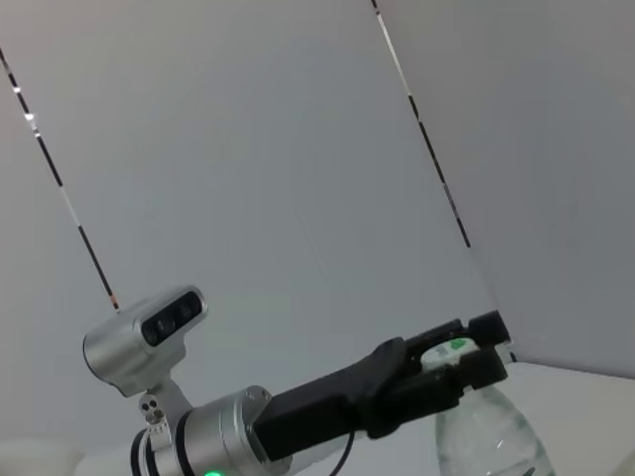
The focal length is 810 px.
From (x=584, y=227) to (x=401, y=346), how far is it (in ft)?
1.134

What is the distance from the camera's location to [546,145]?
750 mm

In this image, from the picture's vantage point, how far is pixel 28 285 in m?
0.814

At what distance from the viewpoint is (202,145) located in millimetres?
867

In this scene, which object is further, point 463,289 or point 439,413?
point 463,289

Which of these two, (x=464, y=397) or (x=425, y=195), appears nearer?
(x=464, y=397)

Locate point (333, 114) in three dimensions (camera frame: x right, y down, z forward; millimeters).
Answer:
(18, -138, 910)

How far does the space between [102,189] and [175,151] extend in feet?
0.282

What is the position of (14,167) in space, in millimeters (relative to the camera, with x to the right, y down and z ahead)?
(-303, -70, 810)

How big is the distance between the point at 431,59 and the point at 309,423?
51.1 cm

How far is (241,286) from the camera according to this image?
0.881m

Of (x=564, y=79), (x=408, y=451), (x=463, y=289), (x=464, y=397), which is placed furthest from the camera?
(x=463, y=289)

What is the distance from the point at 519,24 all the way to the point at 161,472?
0.478 m

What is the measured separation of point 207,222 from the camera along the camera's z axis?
86.9 cm

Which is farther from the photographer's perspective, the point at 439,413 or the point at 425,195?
the point at 425,195

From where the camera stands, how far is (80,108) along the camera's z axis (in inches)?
32.64

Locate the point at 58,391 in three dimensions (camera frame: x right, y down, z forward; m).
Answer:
(-0.266, 0.157, 0.822)

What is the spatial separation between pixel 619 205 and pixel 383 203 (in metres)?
0.295

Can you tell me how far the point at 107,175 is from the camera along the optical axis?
2.748 ft

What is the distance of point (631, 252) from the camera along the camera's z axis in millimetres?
711

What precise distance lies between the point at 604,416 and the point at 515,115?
0.286m

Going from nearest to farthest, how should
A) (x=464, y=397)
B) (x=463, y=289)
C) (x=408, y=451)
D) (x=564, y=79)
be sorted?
(x=464, y=397) < (x=564, y=79) < (x=408, y=451) < (x=463, y=289)

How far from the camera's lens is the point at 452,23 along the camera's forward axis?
2.620 feet
